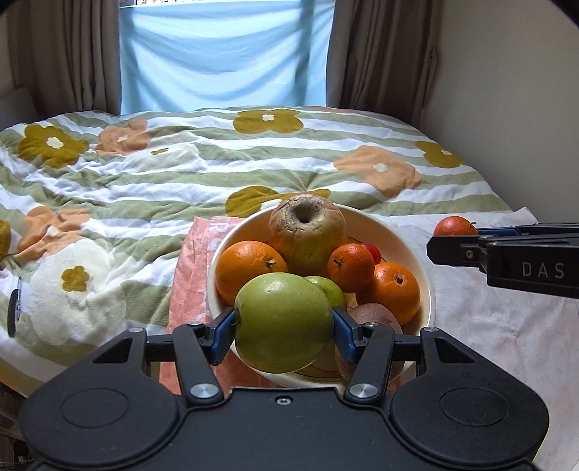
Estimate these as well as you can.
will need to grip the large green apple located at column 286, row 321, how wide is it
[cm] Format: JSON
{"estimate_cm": 4}
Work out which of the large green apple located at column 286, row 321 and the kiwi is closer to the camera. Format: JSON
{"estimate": "large green apple"}
